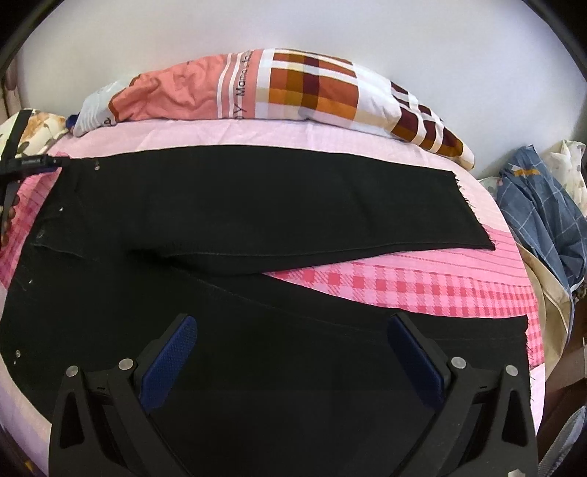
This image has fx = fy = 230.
Operator: Give me the range from the camera to the point at (284, 153).
(a) 316mm
(b) 692mm
Robot: (a) 316mm
Operator: depth of the point at (222, 240)
(a) 211mm
(b) 123mm
(c) 617mm
(d) 361mm
Robot: (a) 211mm
Operator: For this image, determine the depth of the point at (427, 142).
(a) 1672mm
(b) 826mm
(c) 408mm
Robot: (c) 408mm
